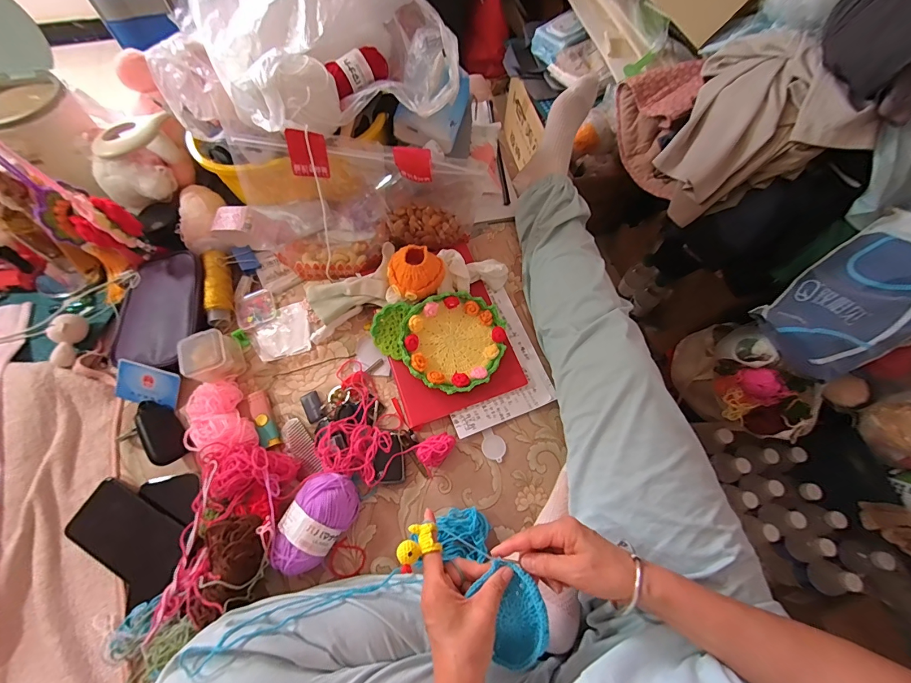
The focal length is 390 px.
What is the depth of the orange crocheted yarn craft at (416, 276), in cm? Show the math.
Opposite edges: (387, 273), (446, 273)
Actual size: about 8.3 cm
Apparent size = 446 - 387 = 59 px
Depth = focal length * actual size / apparent size = 390 * 8.3 / 59 = 54.9 cm
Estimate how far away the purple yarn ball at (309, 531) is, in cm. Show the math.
Opposite edges: (346, 475), (279, 572)
Actual size: about 13.9 cm
Apparent size = sqrt((346 - 279)^2 + (572 - 475)^2) = 118 px
Depth = focal length * actual size / apparent size = 390 * 13.9 / 118 = 45.9 cm
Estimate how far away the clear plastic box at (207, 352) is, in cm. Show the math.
Opposite edges: (177, 355), (244, 355)
Actual size: about 9.0 cm
Apparent size = 244 - 177 = 67 px
Depth = focal length * actual size / apparent size = 390 * 9.0 / 67 = 52.4 cm
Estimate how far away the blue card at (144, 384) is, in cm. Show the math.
Opposite edges: (116, 378), (179, 391)
Actual size: about 8.7 cm
Apparent size = sqrt((179 - 116)^2 + (391 - 378)^2) = 64 px
Depth = focal length * actual size / apparent size = 390 * 8.7 / 64 = 53.0 cm
